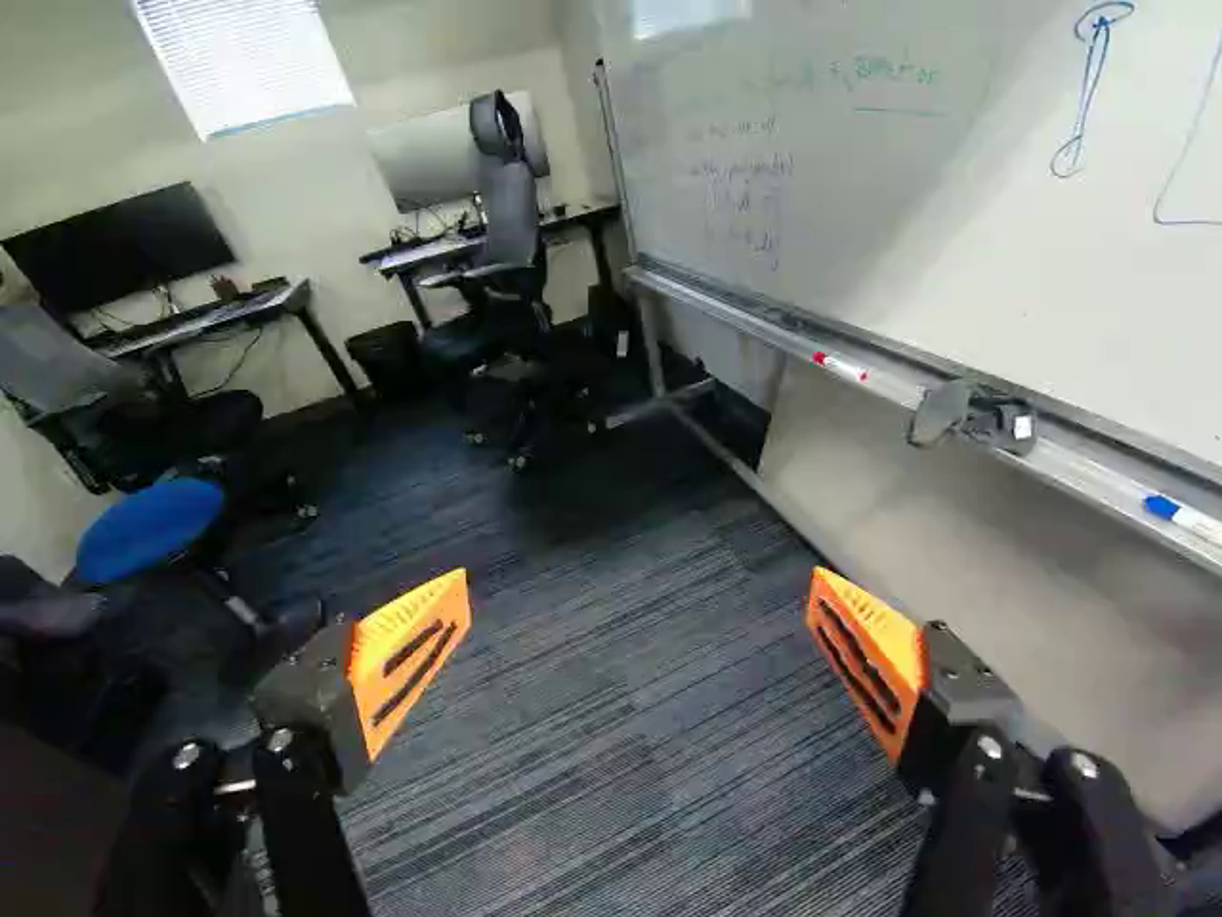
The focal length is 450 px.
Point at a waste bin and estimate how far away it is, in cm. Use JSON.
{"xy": [388, 352], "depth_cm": 259.6}
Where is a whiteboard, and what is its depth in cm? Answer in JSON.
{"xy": [888, 167], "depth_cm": 64.5}
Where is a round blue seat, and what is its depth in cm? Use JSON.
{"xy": [146, 530], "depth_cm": 106.5}
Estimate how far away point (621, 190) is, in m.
1.507
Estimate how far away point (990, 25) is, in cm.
46.9
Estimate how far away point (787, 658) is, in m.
1.093
